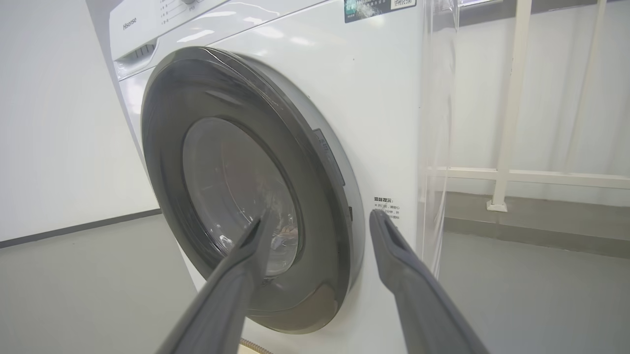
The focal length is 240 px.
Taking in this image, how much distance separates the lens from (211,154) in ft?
1.516

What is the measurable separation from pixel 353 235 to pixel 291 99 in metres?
0.169

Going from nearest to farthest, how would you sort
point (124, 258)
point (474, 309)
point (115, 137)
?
point (474, 309), point (124, 258), point (115, 137)

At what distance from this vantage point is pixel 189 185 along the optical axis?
50.7 centimetres

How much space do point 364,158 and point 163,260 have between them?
3.989ft

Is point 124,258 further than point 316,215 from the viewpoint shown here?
Yes

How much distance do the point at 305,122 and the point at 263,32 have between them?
12.2 centimetres

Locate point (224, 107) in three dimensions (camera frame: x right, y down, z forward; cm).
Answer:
(-11.6, -11.7, 31.4)

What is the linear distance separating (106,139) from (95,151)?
92mm

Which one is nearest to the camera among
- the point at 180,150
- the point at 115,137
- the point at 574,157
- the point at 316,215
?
the point at 316,215

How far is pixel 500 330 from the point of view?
0.614 meters

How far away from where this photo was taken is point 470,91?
3.329 feet

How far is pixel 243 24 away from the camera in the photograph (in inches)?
11.19

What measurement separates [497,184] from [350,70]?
106.8cm

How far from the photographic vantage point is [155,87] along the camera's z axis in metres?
0.351

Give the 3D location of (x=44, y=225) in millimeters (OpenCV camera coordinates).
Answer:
(-1575, 170, 1353)

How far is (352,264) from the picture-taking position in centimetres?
29.3

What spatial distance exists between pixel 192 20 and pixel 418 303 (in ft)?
1.386

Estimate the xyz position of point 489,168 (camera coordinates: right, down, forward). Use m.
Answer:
(0.765, -0.122, 1.035)

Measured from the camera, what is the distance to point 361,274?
1.129 feet

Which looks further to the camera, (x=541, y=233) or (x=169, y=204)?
(x=541, y=233)

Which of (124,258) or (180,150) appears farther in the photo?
(124,258)

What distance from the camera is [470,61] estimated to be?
0.977 metres
